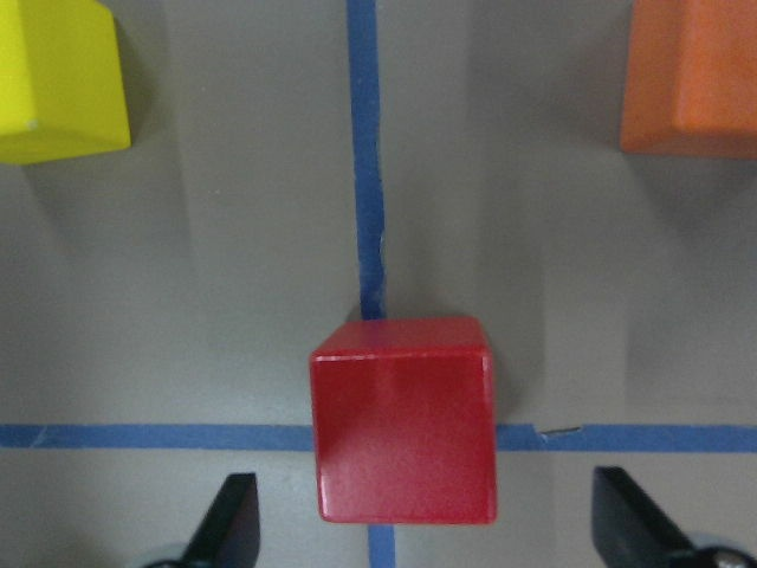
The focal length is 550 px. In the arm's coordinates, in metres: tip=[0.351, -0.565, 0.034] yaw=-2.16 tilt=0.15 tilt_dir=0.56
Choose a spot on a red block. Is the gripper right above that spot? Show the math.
Red block: pixel (403, 407)
Going straight down, the gripper lands at: (421, 482)
Offset right in the picture: about -0.004 m
Offset up in the picture: about 0.025 m
Picture right, in the arm's axes = (cos(yaw), sin(yaw)) = (cos(-2.16), sin(-2.16)) = (-0.556, -0.831)
Picture up, in the arm's axes = (-sin(yaw), cos(yaw)) = (0.831, -0.556)
Move = offset right * picture right + offset up * picture up = -0.004 * (-0.556, -0.831) + 0.025 * (0.831, -0.556) = (0.023, -0.011) m
New position = tip + move = (0.351, -0.565) + (0.023, -0.011) = (0.374, -0.576) m
Distance to move = sqrt(0.023^2 + (-0.011)^2) = 0.025 m
Lined up (within 0.02 m)? 0.025 >= 0.02, so no
